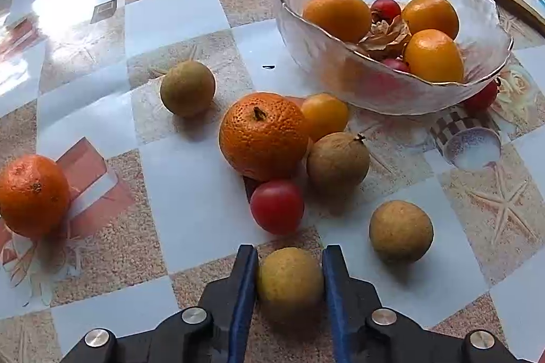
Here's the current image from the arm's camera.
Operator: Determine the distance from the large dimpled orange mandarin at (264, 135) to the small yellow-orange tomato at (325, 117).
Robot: Around 0.032 meters
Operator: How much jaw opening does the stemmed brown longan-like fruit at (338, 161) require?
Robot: Around 0.026 meters
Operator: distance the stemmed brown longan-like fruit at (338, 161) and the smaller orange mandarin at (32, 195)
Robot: Around 0.130 meters
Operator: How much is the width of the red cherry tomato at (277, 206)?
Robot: Around 0.021 meters
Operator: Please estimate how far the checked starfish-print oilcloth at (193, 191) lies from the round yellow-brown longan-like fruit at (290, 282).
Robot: Around 0.062 meters
